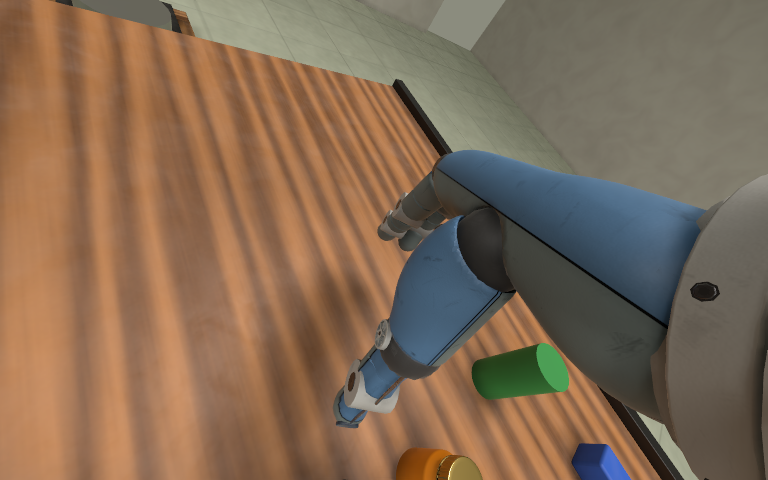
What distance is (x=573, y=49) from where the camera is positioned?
15.097 feet

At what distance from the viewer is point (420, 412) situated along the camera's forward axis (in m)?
0.364

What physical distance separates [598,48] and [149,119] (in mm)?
6235

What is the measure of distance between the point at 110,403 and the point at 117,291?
0.104 m

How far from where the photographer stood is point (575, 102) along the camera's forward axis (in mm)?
4710

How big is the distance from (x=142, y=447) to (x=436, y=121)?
3.288 metres

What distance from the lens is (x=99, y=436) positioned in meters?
0.222

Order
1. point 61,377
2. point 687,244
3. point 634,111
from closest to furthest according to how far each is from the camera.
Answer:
point 687,244
point 61,377
point 634,111

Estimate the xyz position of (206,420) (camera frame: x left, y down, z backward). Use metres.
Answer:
(0.170, 0.173, -0.258)

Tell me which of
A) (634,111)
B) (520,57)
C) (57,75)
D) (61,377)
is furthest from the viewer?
(520,57)

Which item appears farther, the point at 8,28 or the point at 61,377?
the point at 8,28

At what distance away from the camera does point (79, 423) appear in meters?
0.221

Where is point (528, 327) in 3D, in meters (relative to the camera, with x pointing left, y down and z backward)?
(-0.306, 0.185, -0.571)

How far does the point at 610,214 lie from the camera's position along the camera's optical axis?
75mm

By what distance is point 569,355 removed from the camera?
0.083 meters

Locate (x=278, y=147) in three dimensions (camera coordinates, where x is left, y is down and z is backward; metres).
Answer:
(0.191, -0.167, -0.487)

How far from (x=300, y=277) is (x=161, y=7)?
6.265 ft

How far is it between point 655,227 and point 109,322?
39.4 cm

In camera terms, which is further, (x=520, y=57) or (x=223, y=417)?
(x=520, y=57)

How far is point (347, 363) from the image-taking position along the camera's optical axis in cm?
35.0

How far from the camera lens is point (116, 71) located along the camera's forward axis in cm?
40.5
